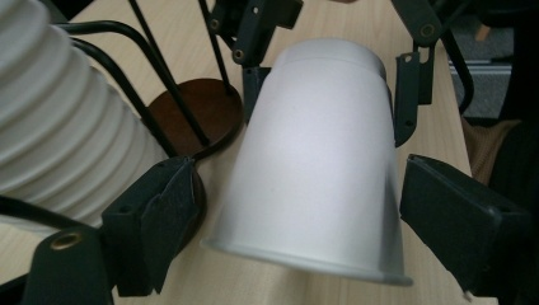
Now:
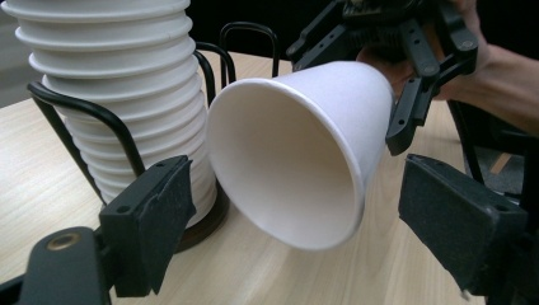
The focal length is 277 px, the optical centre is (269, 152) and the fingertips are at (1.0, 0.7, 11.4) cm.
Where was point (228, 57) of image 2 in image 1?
[140, 36]
